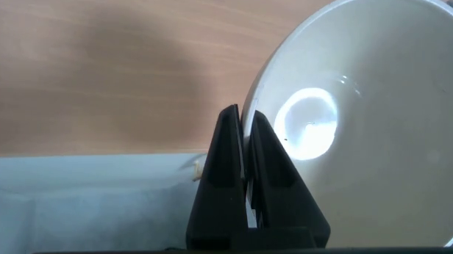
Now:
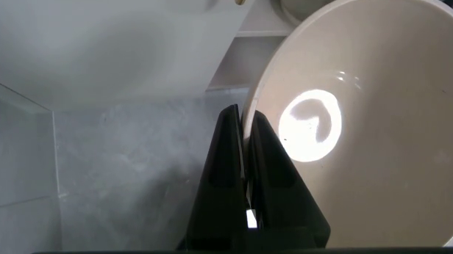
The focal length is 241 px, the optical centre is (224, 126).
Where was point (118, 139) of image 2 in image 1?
[92, 222]
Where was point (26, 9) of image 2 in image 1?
[63, 182]
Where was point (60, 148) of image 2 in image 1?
[38, 230]
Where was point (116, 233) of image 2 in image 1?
out of view
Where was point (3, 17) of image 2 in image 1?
[46, 184]
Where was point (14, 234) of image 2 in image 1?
out of view
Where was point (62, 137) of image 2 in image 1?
[42, 219]
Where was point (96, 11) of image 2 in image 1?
[105, 178]
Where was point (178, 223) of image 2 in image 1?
out of view
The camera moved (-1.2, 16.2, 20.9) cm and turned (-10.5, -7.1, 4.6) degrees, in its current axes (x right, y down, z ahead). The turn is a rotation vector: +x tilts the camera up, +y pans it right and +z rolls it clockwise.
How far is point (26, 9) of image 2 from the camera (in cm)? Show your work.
In image 1: (63, 182)
Lens distortion: small
With the camera's turn undone = (63, 182) rotated by (10.5, 7.1, -4.6) degrees = (110, 145)
Disparity in y = 145 - 9 = 136 px
Pixels from centre = 145 - 126 = 19 px
Depth = (focal length × move down - pixels from centre × move ahead) / disparity = (241 × 16.2 - 19 × 20.9) / 136 = (3904.2 - 397.1) / 136 = 3507.1 / 136 = 25.8 cm
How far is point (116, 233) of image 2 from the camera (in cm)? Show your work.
In image 1: out of view, so can't triangulate
Estimated depth ≈ 66.6 cm
